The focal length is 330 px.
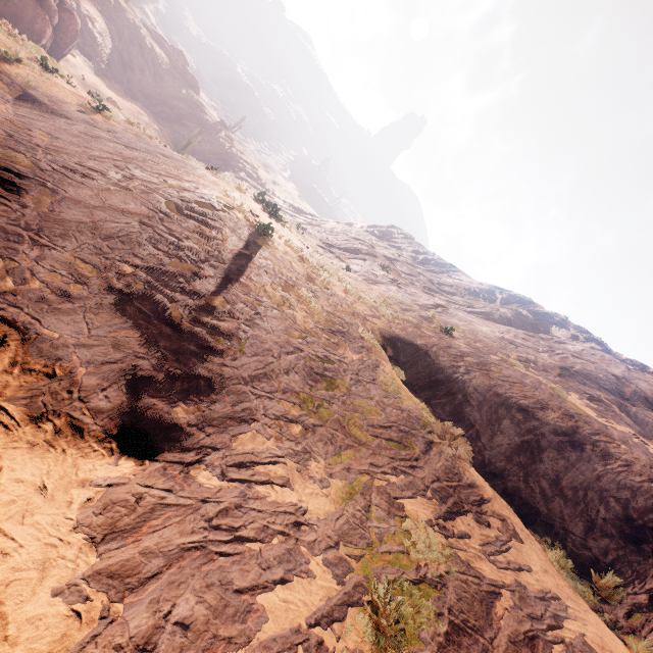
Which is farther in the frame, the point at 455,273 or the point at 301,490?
the point at 455,273

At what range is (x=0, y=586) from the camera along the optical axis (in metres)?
2.82

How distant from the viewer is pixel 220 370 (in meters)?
5.98

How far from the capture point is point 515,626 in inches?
177

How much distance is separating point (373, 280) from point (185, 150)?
27044mm

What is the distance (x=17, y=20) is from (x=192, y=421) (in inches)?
1281

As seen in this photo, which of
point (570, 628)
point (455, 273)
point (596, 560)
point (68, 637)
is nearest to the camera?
point (68, 637)

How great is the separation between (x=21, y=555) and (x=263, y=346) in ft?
14.9

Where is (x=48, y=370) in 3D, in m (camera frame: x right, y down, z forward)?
(-3.73, 0.59, 4.38)

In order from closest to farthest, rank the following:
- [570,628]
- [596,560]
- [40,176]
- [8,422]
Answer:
[8,422], [570,628], [40,176], [596,560]

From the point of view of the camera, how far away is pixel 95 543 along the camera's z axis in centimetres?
348

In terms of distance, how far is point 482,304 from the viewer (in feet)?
113

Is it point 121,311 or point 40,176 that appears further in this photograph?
point 40,176

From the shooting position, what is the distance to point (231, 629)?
10.3 feet

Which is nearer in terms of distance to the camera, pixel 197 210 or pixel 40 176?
pixel 40 176

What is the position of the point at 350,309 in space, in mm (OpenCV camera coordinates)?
(819, -575, 11148)

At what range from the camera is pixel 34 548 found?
10.3ft

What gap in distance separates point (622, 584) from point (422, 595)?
22.1 feet

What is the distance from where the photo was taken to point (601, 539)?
8367 mm

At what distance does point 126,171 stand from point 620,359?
3609 centimetres

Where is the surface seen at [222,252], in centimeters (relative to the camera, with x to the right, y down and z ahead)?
(-250, -178, 788)

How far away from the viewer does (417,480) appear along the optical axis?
6.62 metres

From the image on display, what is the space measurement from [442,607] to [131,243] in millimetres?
7862
